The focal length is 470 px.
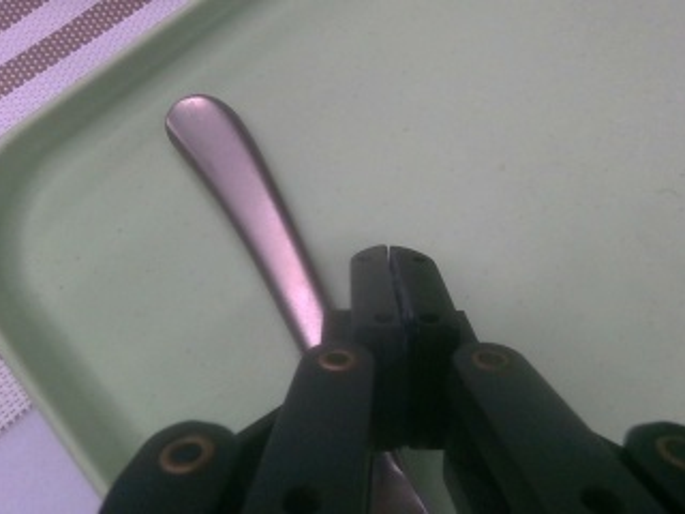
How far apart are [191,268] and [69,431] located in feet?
0.146

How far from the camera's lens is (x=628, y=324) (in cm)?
11.5

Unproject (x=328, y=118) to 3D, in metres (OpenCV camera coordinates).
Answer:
(-0.004, -0.039, 0.130)

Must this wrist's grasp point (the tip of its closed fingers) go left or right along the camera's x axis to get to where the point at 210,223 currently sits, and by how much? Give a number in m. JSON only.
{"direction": "left", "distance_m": 0.044}

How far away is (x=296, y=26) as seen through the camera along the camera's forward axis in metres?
0.138

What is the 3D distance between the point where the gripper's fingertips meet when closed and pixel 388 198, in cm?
2.6

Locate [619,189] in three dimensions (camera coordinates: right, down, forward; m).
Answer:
(0.074, -0.018, 0.124)

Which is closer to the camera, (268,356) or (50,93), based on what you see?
(268,356)

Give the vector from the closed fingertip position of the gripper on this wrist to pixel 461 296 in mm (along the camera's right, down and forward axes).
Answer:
(20, 2, 3)

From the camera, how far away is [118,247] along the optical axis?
12.1 centimetres

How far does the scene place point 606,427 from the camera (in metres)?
0.109

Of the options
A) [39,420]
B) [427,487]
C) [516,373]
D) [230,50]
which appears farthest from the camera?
[230,50]

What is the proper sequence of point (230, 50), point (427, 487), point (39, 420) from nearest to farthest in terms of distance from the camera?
point (427, 487) → point (39, 420) → point (230, 50)

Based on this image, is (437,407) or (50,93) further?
(50,93)

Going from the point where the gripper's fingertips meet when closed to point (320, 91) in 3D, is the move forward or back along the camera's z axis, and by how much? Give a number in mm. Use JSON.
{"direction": "forward", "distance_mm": 19}

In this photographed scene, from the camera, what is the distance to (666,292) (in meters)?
0.117

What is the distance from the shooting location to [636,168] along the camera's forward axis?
126 mm

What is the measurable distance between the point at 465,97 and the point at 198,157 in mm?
76

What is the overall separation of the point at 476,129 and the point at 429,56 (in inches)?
1.05

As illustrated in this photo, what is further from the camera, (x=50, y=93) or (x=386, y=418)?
(x=50, y=93)

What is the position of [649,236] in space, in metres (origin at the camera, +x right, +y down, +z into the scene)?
(0.080, -0.005, 0.120)

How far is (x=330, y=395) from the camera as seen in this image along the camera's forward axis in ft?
0.208

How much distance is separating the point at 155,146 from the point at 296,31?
54 millimetres

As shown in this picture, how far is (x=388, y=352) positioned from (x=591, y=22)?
0.126m

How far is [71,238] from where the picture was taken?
12.1cm

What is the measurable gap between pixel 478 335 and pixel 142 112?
0.110 m

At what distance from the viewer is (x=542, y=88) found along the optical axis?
0.132m
